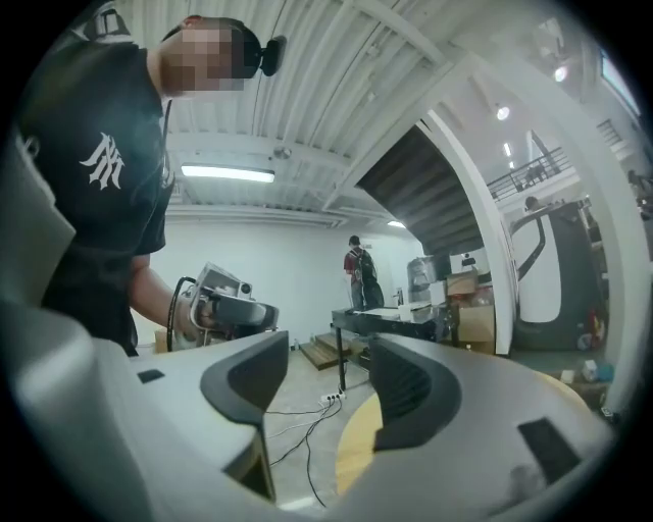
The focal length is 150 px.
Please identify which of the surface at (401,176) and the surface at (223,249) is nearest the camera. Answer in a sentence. Measured from the camera, the closer of the surface at (401,176) and the surface at (223,249) is the surface at (401,176).
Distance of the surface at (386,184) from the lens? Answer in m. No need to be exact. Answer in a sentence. The surface at (386,184) appears at a camera distance of 2.2 m.
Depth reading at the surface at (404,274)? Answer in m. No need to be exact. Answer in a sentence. The distance from the camera to the surface at (404,274) comes out to 4.3 m.
